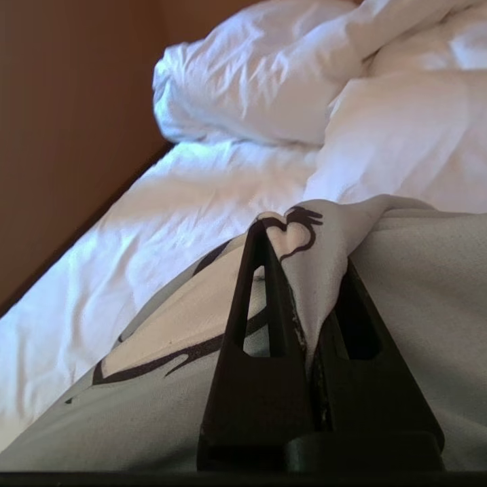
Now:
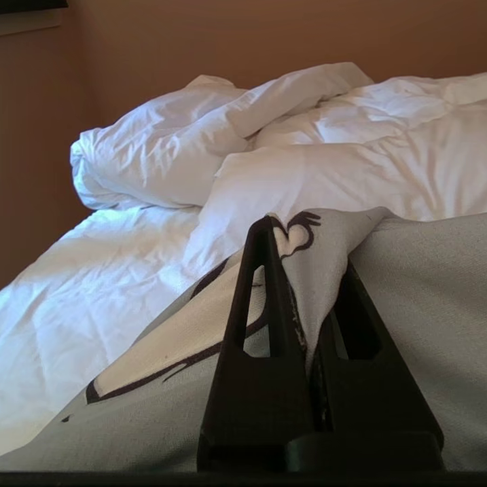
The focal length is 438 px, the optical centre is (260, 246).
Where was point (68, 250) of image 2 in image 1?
[154, 190]
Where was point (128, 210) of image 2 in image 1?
[218, 145]
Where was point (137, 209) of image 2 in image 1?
[228, 144]
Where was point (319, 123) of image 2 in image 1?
[455, 43]
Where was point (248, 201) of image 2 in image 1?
[391, 143]
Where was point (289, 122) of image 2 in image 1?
[414, 41]
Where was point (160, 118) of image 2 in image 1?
[259, 32]
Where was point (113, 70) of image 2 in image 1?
out of view
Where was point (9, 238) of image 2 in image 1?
[76, 167]
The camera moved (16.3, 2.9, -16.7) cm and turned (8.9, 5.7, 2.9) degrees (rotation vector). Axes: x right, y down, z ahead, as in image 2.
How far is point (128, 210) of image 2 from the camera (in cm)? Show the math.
Same point in image 1: (218, 145)
Lens distortion: small
With the camera's turn undone = (218, 145) rotated by (-8.9, -5.7, -2.9) degrees = (172, 217)
Parallax in x = 172 − 128 = 44 px
Pixels from centre = 172 − 260 = -88 px
Depth = (focal length × move right − pixels from centre × move ahead) / parallax = (438 × 16.3 − (-88) × (-16.7)) / 44 = (7139.4 − 1469.6) / 44 = 5669.8 / 44 = 128.9 cm
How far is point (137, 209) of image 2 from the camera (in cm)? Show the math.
Same point in image 1: (228, 144)
Lens distortion: small
With the camera's turn undone = (228, 144) rotated by (-8.9, -5.7, -2.9) degrees = (182, 216)
Parallax in x = 182 − 137 = 45 px
Pixels from centre = 182 − 260 = -78 px
Depth = (focal length × move right − pixels from centre × move ahead) / parallax = (438 × 16.3 − (-78) × (-16.7)) / 45 = (7139.4 − 1302.6) / 45 = 5836.8 / 45 = 129.7 cm
